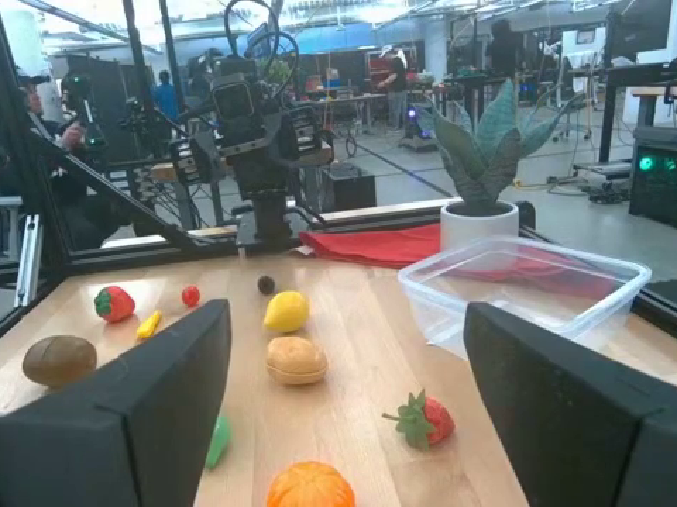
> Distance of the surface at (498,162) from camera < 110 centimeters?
Yes
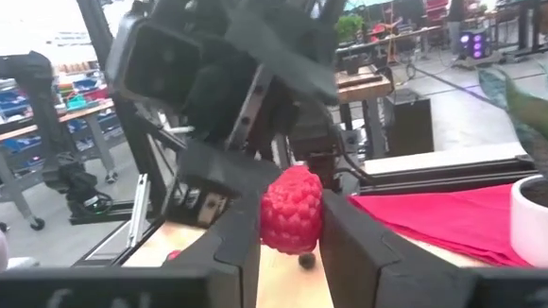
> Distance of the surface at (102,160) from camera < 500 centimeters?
Yes
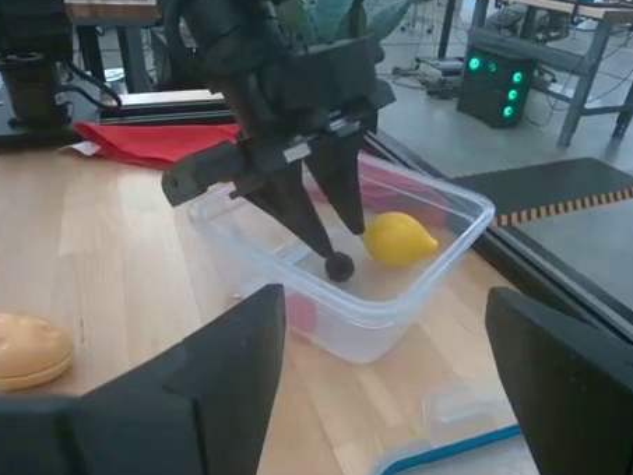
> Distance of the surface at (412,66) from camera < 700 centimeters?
Yes
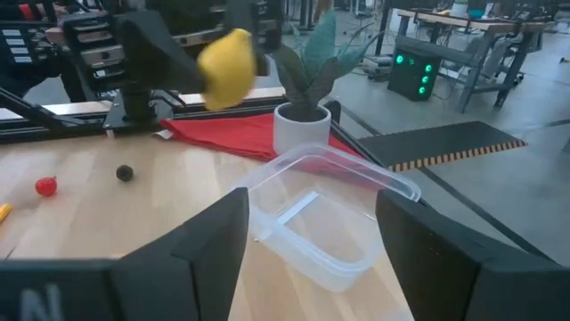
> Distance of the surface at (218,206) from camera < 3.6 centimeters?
No
